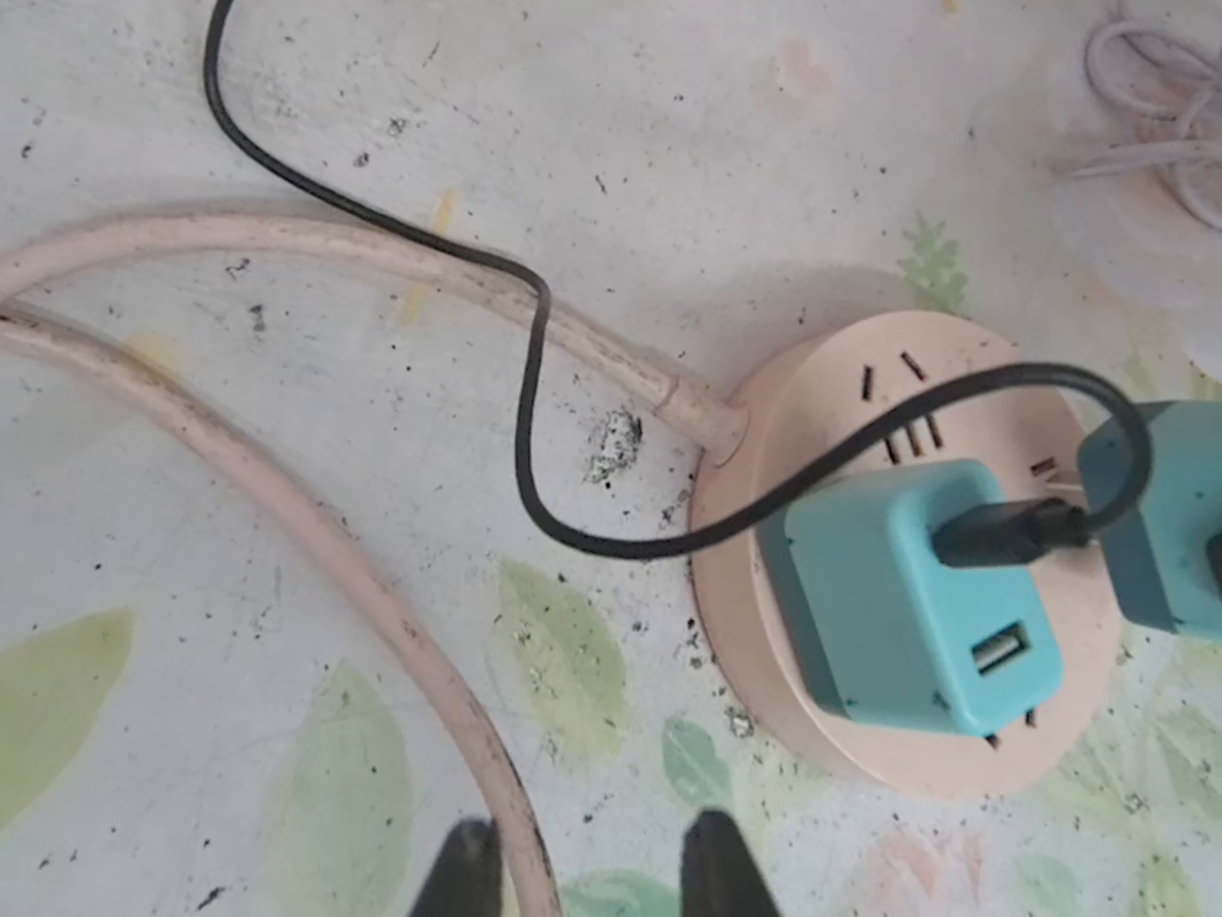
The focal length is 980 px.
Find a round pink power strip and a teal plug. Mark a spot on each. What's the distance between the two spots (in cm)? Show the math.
Round pink power strip: pixel (850, 373), depth ~ 21.9 cm
Teal plug: pixel (927, 646), depth ~ 16.3 cm
Offset in the image plane ~ 4.0 cm
Depth offset = 21.9 - 16.3 = 5.6 cm
Total distance = sqrt(offset in the image plane**2 + depth offset**2) = sqrt(4.0**2 + 5.6**2) = 6.9 cm
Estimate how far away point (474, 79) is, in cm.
23.8
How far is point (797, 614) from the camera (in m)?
0.191
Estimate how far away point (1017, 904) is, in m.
0.237
